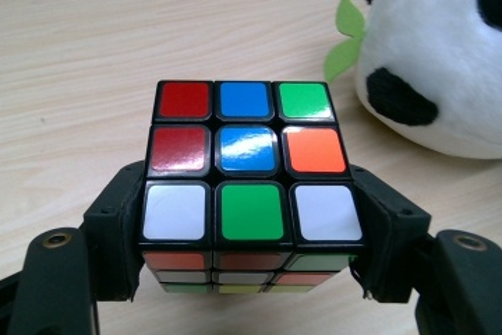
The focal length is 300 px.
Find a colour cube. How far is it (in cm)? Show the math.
Position in the image: (250, 226)
Edge pixels: (145, 187), (352, 187)
Size in pixels = 352 - 145 = 207 px
Real size ≈ 5.3 cm
Depth = focal length × real size / size in pixels = 300 × 5.3 / 207 = 7.7 cm
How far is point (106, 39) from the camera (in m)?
0.277
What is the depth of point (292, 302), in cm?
14.8
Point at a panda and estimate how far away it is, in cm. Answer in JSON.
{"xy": [432, 70], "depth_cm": 15.1}
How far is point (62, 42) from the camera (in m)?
0.274
